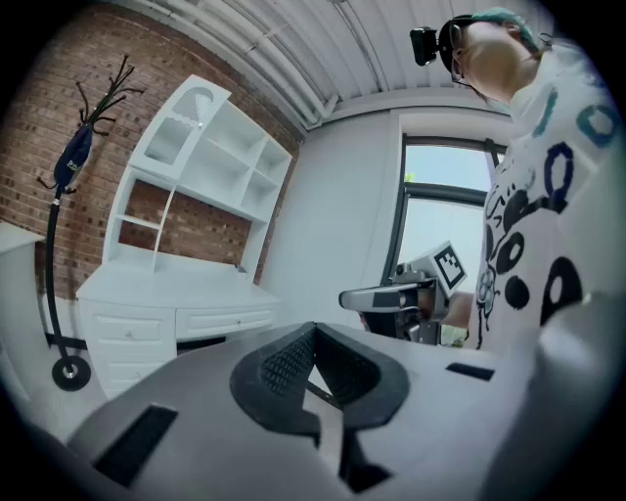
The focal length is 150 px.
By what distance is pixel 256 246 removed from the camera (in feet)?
3.85

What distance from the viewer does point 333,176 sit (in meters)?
1.28

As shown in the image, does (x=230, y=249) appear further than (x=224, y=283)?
Yes

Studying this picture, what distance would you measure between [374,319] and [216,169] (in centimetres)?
130.6

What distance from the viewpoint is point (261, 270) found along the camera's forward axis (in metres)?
1.54

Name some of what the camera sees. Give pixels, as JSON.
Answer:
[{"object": "arched pane", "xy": [193, 105]}]

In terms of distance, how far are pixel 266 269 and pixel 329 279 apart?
74.0cm

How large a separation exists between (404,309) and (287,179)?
5.620 feet

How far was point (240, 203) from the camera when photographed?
0.94 metres

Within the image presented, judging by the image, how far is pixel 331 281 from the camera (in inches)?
42.84

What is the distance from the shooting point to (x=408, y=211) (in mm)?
1116

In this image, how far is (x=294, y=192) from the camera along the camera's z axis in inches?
59.91

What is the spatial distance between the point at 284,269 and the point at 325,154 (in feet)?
4.14

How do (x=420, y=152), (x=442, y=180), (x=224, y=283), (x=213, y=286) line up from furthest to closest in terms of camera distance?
1. (x=420, y=152)
2. (x=442, y=180)
3. (x=224, y=283)
4. (x=213, y=286)

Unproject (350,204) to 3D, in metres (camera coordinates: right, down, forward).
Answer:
(0.302, -0.349, 1.128)

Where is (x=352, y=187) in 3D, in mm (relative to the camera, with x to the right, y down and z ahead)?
(332, -511, 1152)

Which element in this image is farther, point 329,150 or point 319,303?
point 329,150

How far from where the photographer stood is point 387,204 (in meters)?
0.96
